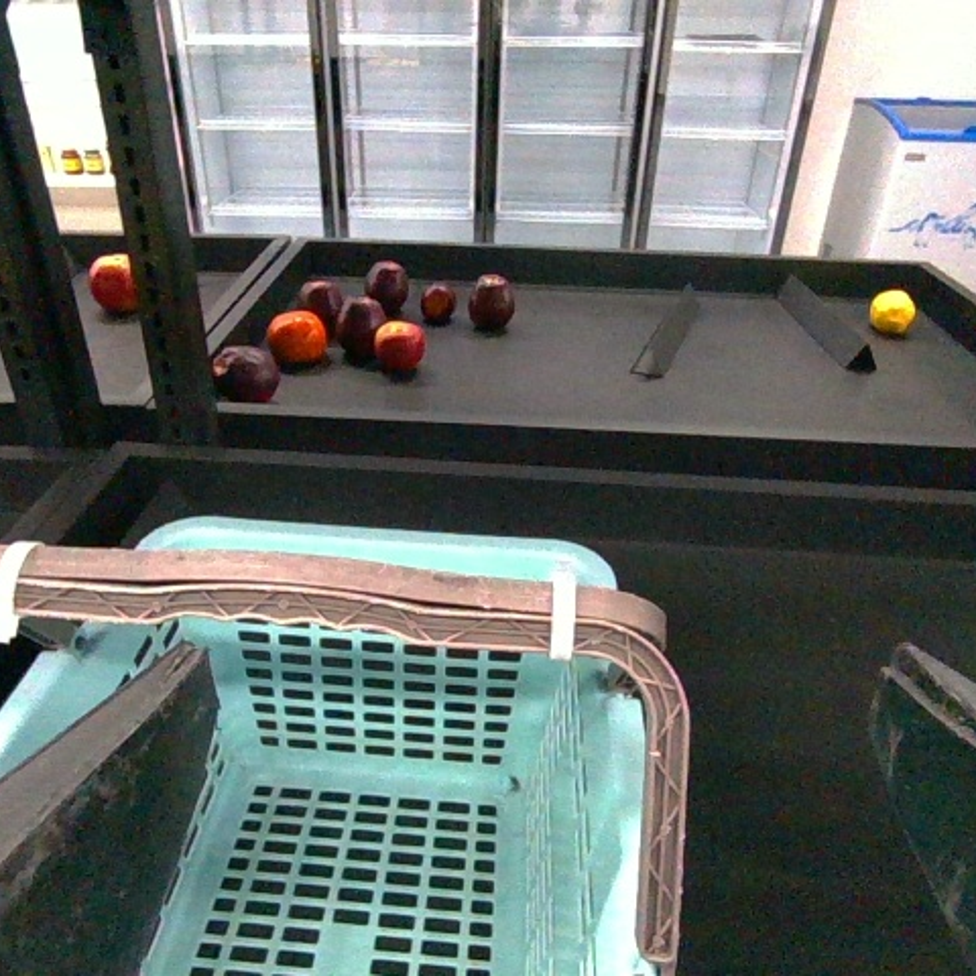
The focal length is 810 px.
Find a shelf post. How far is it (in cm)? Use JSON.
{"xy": [125, 41], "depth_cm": 64.6}
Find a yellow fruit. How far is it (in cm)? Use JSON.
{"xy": [893, 314], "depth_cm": 132.8}
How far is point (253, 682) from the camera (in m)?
0.556
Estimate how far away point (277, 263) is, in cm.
143.9
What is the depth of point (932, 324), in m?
1.411
